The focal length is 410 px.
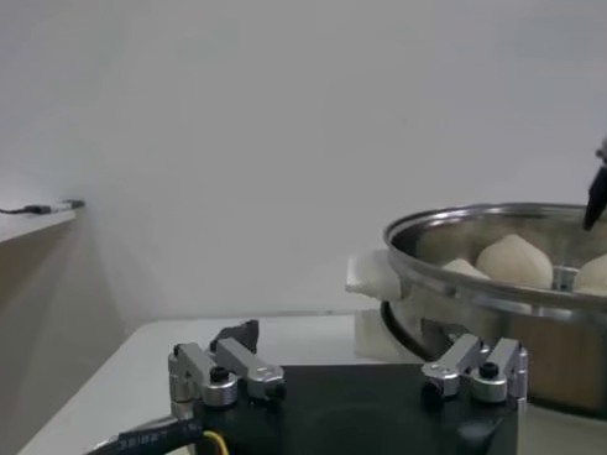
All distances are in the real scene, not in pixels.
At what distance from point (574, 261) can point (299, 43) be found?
0.481 m

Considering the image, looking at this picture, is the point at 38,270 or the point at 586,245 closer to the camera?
the point at 586,245

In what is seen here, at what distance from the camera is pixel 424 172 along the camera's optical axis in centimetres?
65.7

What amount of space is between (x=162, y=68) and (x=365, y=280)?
512 mm

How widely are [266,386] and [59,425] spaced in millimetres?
454

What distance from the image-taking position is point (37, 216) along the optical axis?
2.056 feet

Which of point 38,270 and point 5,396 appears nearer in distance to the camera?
point 38,270

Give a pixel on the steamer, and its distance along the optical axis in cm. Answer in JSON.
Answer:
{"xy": [539, 346], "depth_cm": 22.7}

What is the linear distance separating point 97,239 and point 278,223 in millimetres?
319

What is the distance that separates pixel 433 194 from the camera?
66.4cm

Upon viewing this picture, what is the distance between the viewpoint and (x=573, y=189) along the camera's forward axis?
25.49 inches

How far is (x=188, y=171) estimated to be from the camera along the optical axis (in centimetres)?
68.3

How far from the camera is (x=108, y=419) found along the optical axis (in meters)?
0.476

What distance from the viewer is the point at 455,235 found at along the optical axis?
1.451ft

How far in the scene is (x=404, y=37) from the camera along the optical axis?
0.613m

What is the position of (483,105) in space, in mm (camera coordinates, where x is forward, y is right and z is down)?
(626, 285, -191)

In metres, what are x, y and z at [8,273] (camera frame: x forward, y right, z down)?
(0.741, -0.527, 0.083)
